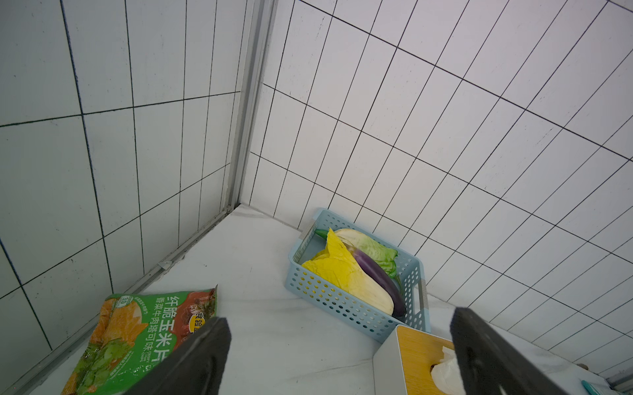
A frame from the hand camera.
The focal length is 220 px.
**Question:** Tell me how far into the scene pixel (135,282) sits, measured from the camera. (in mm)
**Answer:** It's roughly 404 mm from the lens.

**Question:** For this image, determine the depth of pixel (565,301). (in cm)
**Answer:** Roughly 56.7 cm.

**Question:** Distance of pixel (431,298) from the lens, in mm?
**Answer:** It's 586 mm away.

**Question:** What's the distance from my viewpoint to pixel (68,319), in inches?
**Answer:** Maybe 12.1 in.

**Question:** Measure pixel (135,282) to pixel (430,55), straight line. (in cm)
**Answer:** About 67.0 cm.

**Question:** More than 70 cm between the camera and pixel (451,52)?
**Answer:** no

